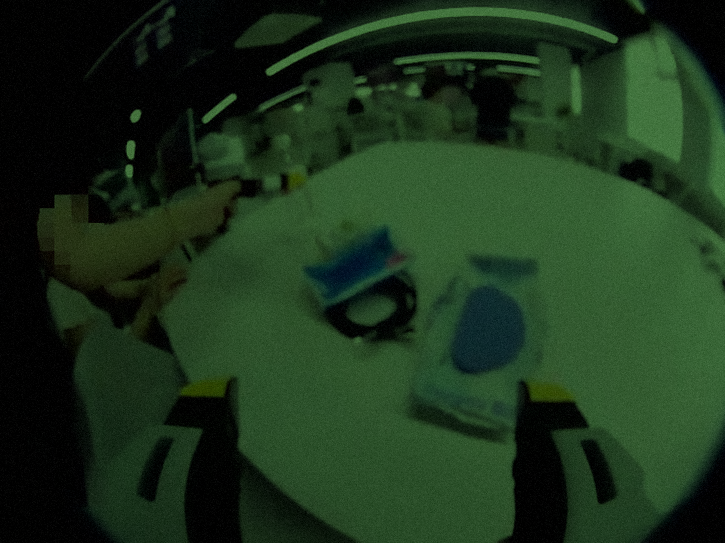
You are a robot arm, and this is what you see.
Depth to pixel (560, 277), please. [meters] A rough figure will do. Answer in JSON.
{"value_m": 0.26}
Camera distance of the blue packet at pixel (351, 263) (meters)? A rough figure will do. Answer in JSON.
{"value_m": 0.32}
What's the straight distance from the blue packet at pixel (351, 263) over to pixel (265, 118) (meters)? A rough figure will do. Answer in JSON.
{"value_m": 5.08}
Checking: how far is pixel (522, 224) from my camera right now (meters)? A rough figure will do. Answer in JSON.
{"value_m": 0.37}
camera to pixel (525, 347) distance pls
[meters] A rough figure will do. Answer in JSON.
{"value_m": 0.20}
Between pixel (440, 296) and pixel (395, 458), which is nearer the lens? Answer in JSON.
{"value": "pixel (395, 458)"}
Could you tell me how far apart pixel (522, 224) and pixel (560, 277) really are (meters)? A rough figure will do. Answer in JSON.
{"value_m": 0.15}
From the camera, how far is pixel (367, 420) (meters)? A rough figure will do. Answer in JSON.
{"value_m": 0.19}
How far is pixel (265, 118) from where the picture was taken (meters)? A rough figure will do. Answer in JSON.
{"value_m": 3.71}
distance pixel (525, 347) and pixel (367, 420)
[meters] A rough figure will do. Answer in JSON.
{"value_m": 0.17}
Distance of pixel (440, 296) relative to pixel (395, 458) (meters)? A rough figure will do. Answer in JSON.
{"value_m": 0.18}
